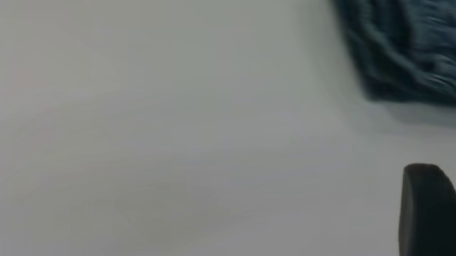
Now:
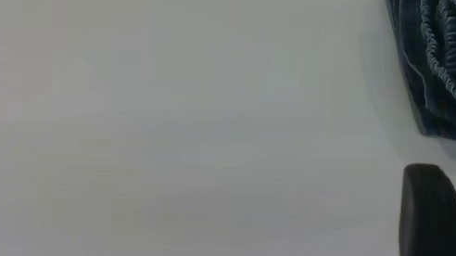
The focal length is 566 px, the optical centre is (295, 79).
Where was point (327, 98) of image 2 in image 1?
[268, 77]
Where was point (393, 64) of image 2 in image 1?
[330, 34]
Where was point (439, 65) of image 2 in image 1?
[378, 30]
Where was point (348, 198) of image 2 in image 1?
[300, 176]
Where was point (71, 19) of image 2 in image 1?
out of view
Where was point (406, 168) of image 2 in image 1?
on the gripper
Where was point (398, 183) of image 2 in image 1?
[348, 154]
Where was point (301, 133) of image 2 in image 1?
[245, 116]
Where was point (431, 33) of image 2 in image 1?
out of view
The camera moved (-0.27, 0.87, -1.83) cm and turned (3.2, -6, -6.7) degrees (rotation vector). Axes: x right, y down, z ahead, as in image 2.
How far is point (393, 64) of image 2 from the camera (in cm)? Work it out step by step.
Same point in image 1: (330, 34)
Lens distortion: small
Corrected for the turn = (330, 34) rotated by (-3.2, 6, 6.7) degrees = (393, 73)
Parallax in y = 73 - 64 = 9 px, too small to triangulate
Depth by eye ≈ 54.4 cm
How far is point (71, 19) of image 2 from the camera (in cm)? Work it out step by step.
Same point in image 1: out of view, so can't triangulate
Depth by eye ≈ 53.0 cm
